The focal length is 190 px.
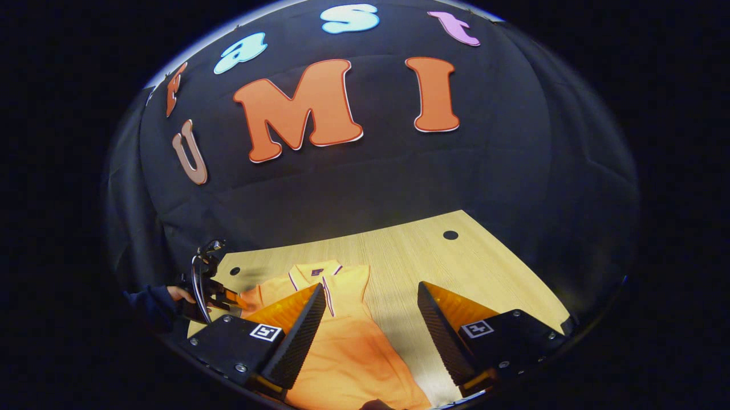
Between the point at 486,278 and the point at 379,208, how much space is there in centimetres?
42.4

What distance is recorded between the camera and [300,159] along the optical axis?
1.610 ft

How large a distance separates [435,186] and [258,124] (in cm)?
61.1

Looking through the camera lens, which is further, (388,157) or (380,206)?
(380,206)

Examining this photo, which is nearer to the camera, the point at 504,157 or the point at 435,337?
the point at 435,337

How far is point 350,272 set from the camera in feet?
1.585

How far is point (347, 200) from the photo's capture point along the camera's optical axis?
0.592 m

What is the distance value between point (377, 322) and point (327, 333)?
4.50 inches

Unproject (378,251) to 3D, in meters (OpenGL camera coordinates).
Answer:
(0.038, -0.151, -0.565)

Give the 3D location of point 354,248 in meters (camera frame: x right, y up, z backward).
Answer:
(-0.040, -0.147, -0.601)

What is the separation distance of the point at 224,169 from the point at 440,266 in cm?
75.2

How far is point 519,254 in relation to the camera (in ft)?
2.440

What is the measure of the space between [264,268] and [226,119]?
1.916ft

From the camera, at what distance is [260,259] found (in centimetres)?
59.6

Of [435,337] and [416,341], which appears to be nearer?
[435,337]

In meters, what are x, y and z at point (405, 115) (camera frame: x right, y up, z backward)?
(0.111, 0.306, -0.449)

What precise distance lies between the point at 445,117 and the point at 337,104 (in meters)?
0.323

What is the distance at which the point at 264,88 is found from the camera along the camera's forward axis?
1.112 feet

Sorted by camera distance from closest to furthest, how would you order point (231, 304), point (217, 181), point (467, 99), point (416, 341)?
point (416, 341), point (231, 304), point (467, 99), point (217, 181)

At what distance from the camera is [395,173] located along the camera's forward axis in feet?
1.832

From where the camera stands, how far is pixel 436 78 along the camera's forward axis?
14.97 inches

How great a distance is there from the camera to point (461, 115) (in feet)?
1.490

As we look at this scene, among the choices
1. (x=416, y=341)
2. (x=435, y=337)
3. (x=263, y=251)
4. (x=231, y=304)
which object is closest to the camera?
(x=435, y=337)
